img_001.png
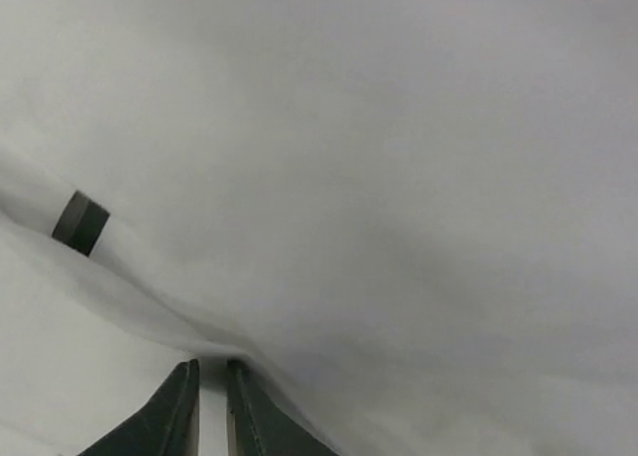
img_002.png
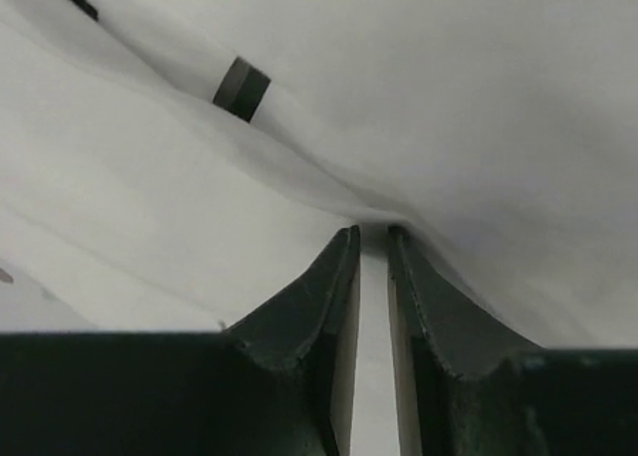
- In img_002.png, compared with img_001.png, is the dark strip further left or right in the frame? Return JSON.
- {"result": "right"}
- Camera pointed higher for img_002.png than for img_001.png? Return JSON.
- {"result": "no"}
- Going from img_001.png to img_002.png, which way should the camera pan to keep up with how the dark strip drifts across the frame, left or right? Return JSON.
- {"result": "right"}
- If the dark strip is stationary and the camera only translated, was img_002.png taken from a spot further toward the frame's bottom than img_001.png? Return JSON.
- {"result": "yes"}
